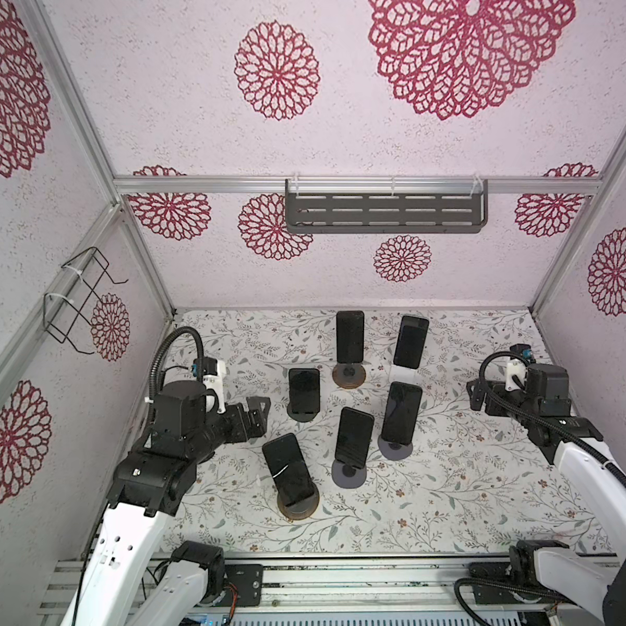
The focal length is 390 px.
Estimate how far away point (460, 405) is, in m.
1.022
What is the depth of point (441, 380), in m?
1.074
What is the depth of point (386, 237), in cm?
109.3
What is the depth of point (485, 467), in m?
0.913
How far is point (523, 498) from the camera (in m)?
0.866
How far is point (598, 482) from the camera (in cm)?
50.4
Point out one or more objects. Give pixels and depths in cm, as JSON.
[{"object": "grey round right stand", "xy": [392, 450], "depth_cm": 93.7}, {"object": "back left black phone", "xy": [350, 331], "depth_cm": 99.4}, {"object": "dark left phone stand", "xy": [301, 412], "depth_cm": 96.2}, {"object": "back wooden base stand", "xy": [347, 375], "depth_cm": 107.4}]
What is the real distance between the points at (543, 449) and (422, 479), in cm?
34.5
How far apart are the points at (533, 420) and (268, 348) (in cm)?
73.6
